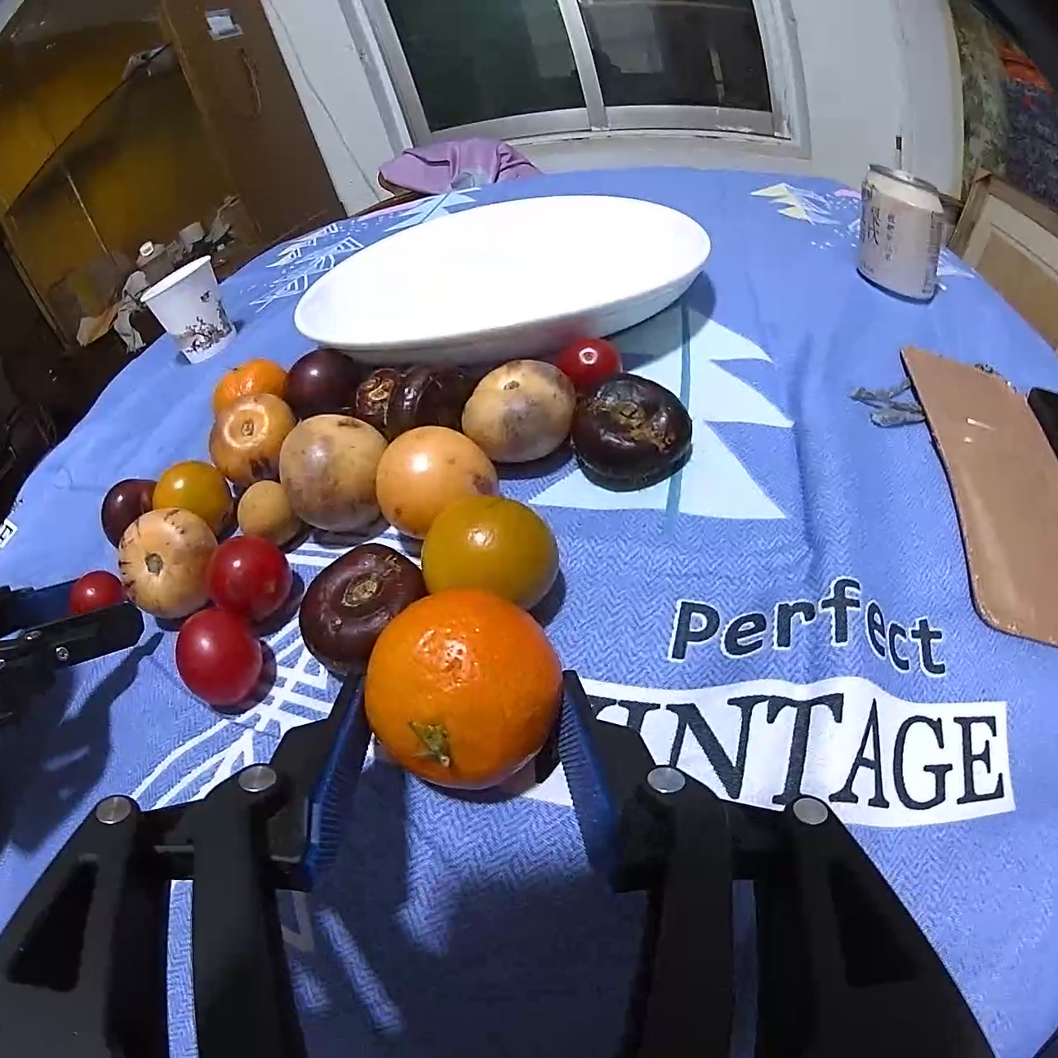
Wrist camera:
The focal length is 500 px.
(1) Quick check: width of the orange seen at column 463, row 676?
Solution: ~0.04 metres
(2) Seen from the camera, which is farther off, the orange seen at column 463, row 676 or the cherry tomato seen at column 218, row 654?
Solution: The cherry tomato
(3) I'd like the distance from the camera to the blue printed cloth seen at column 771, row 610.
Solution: ~0.12 metres
